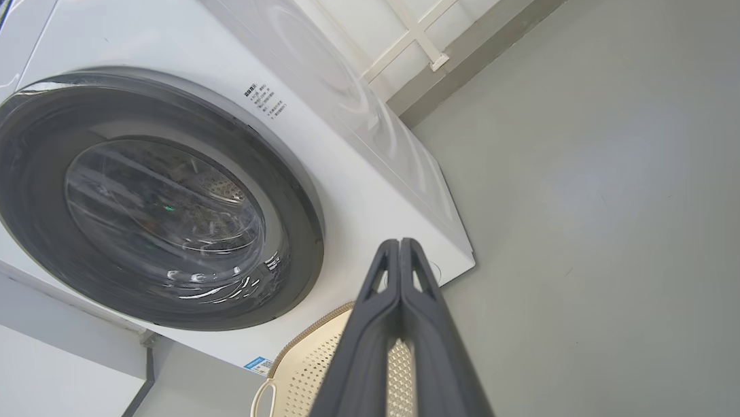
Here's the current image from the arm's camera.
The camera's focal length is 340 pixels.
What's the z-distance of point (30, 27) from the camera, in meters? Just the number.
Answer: 0.359
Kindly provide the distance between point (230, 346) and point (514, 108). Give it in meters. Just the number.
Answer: 0.887
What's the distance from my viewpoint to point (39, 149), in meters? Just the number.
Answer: 0.426
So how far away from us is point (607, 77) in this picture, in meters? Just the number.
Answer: 0.672
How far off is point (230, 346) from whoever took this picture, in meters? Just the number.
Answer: 0.727
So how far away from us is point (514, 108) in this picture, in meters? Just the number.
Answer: 0.866
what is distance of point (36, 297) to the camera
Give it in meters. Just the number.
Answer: 1.517
